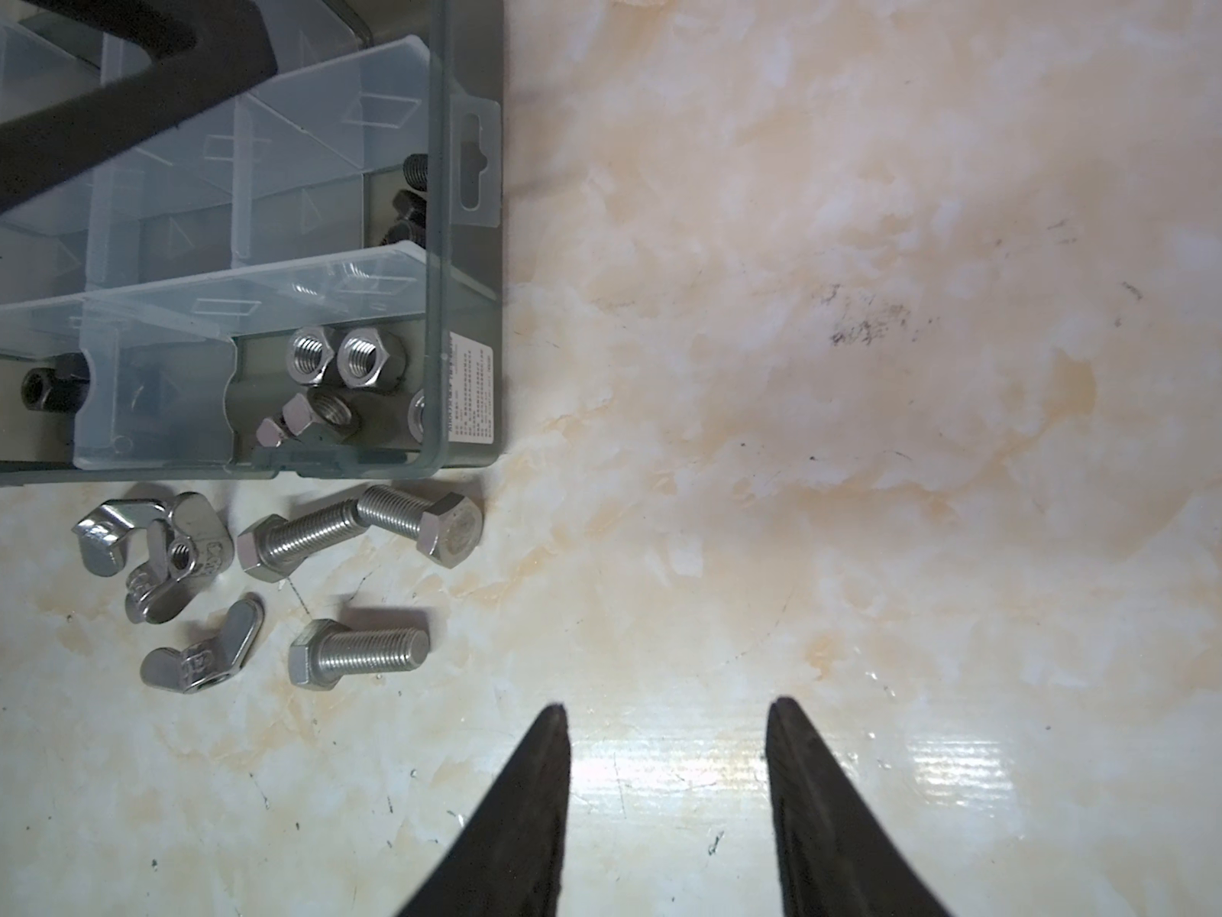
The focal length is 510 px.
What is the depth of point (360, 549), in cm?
23.0
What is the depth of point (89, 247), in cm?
19.7
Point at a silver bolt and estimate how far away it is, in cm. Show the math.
Location: (333, 651)
Endpoints: (289, 654), (427, 654)
Apparent size = 427 - 289 = 138 px
Real size ≈ 5.3 cm
Depth = focal length × real size / apparent size = 510 × 5.3 / 138 = 19.6 cm
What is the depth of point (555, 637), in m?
0.20
